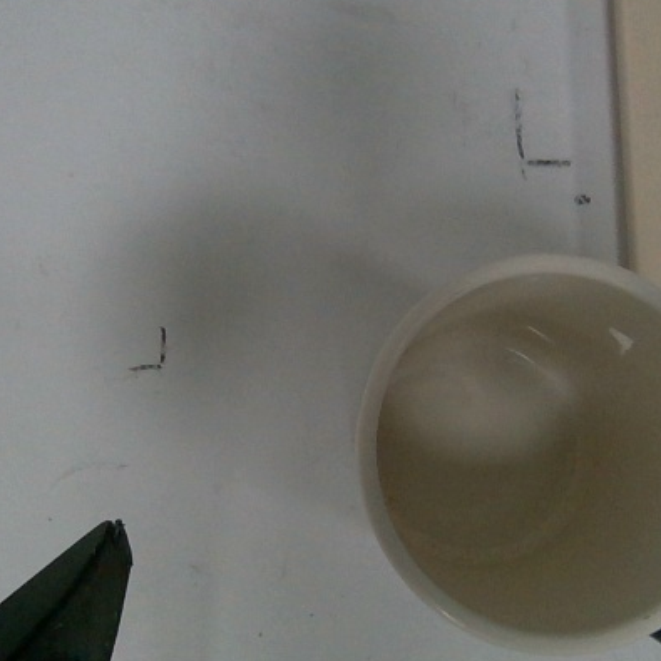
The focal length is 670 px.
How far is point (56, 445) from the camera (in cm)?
23.1
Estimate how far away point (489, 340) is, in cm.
24.1
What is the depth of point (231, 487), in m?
0.23
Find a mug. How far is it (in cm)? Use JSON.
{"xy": [554, 452], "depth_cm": 23.7}
